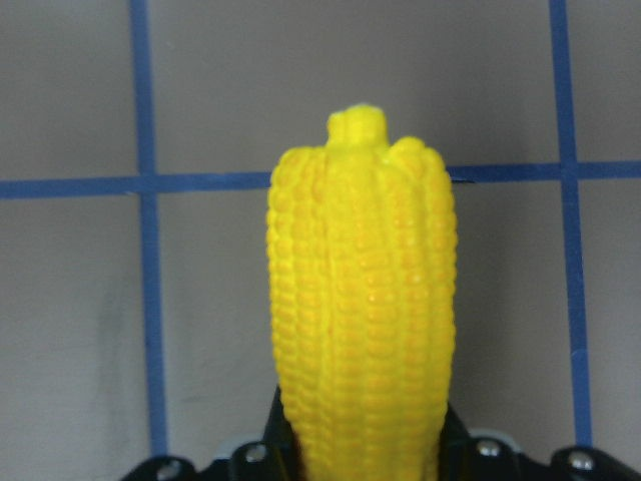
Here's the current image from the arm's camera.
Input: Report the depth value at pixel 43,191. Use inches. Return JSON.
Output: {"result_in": 9.7}
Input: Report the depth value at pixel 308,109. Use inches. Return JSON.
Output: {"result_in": 9.9}
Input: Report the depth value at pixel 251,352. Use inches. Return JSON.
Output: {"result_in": 9.8}
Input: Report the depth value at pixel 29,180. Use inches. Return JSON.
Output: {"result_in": 9.6}
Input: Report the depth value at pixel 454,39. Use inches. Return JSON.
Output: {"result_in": 10.0}
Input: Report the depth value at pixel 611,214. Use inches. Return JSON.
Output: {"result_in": 10.1}
